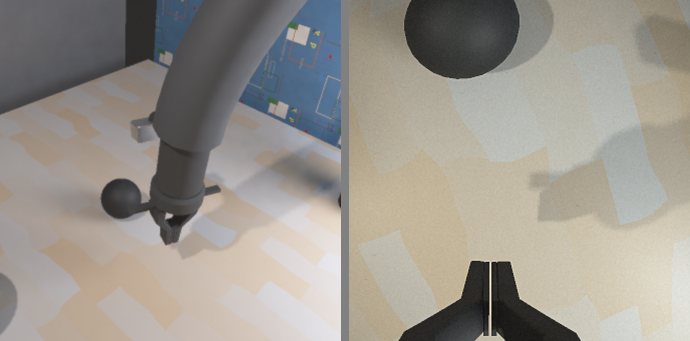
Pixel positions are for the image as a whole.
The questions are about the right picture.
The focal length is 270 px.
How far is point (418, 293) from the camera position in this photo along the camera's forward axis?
199mm

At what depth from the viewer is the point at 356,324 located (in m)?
0.200

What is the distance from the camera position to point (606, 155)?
0.194 m

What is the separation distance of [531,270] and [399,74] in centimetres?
17.7

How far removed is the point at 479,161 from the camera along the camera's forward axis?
0.188m

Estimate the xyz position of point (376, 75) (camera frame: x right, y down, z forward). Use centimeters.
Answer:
(-10.2, -7.1, 17.3)

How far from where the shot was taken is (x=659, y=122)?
0.194 metres

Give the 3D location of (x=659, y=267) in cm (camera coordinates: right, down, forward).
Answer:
(12.7, 8.3, 21.3)

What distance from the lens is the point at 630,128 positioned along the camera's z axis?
193mm

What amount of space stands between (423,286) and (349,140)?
0.428 ft

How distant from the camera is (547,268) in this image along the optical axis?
20.4 cm

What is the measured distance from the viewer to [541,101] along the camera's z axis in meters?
0.185

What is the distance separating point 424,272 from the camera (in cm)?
19.7

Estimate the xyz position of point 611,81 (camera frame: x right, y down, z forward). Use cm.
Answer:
(6.7, -6.5, 18.7)
